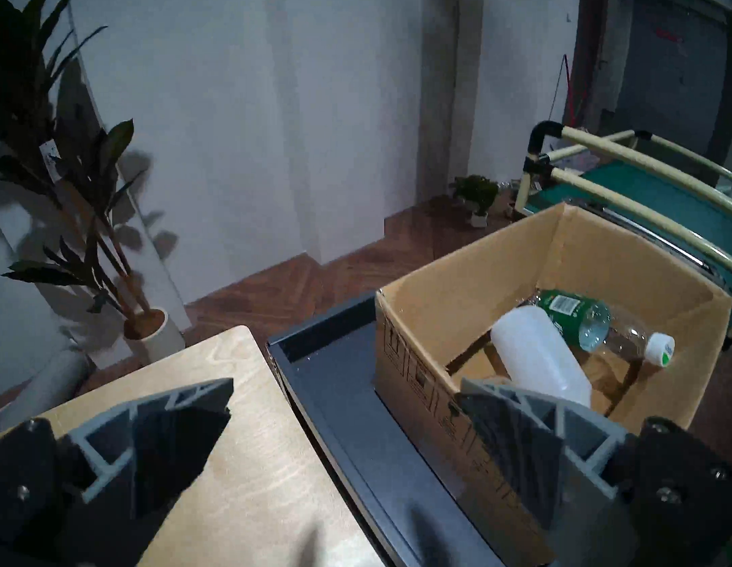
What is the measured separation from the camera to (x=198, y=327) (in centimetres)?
179.7

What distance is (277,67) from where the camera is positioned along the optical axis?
1.544 meters

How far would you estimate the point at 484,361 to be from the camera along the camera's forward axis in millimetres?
437

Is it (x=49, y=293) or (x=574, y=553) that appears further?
(x=49, y=293)

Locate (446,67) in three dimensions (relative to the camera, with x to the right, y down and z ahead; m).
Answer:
(0.600, -1.608, 2.314)

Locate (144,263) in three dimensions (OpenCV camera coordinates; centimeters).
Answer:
(-108.6, -10.3, 149.9)

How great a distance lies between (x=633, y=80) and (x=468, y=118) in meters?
1.805

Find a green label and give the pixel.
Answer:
(567,317)

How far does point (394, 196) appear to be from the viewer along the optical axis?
102.85 inches

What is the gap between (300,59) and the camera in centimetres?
144.8

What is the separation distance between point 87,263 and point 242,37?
1.236 m

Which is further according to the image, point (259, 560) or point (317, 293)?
point (317, 293)

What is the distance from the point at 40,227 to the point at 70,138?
1.418 ft

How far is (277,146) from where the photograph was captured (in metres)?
1.812

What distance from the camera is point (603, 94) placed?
2.870 m

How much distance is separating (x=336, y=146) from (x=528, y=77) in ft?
6.499

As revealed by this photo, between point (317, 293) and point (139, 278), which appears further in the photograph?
point (317, 293)

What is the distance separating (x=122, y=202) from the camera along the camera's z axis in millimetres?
1327
